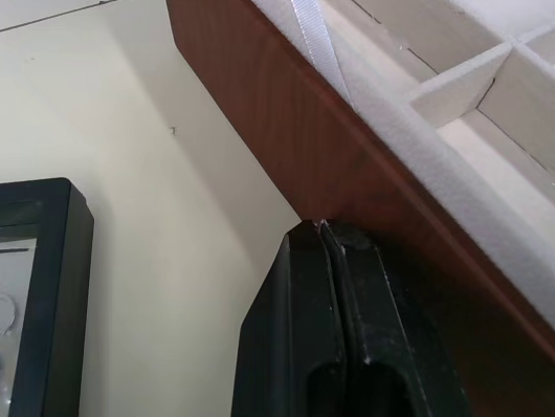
Input: Taking depth into account, what's the distance between the spot at pixel (72, 328) and the spot at pixel (239, 176)?
Output: ~6.3 cm
Input: Taking depth into account, what's the distance between the spot at pixel (177, 260) and the spot at pixel (26, 28)?
Output: ~12.4 cm
Input: Taking depth into account, what's the distance between the spot at pixel (376, 151) and the spot at pixel (24, 338)?
Output: ~8.5 cm
Input: Is the spot at pixel (376, 151) farther from the camera than the spot at pixel (72, 328)? Write 1 for yes and 0 for no.
Output: 0
Input: The spot at pixel (544, 6) is how far from the camera?
Output: About 16.3 cm.
